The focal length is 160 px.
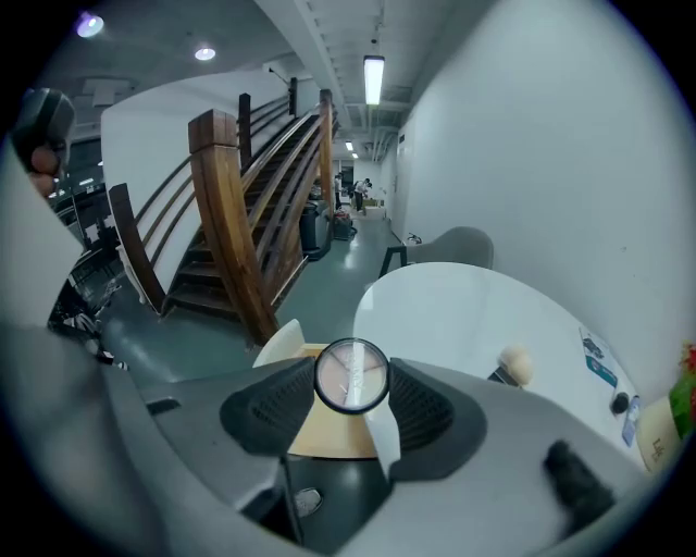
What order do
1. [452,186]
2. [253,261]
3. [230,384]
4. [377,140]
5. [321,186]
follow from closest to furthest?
1. [230,384]
2. [253,261]
3. [452,186]
4. [321,186]
5. [377,140]

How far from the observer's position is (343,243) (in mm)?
2797

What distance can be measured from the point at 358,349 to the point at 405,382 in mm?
35

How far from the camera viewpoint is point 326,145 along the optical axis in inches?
78.34

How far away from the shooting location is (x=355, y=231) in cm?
324.8

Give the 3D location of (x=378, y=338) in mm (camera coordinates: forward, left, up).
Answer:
(226, -37, -88)

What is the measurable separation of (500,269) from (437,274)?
1.612 ft

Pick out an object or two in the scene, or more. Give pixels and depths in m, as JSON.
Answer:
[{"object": "round compact", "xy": [351, 376], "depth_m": 0.093}]

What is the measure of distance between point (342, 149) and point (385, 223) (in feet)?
7.36

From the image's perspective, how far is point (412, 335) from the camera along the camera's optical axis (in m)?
0.23

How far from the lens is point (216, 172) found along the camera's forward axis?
455mm

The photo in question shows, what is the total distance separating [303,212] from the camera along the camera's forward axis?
6.003 ft

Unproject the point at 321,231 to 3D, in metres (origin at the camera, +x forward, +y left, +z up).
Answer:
(2.089, 0.417, 0.611)

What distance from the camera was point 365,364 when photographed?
0.10 m

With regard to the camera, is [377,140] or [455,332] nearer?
[455,332]

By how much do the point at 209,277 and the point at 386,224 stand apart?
3777 mm

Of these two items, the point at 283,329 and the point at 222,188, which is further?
the point at 222,188

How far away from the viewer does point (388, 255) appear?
887mm
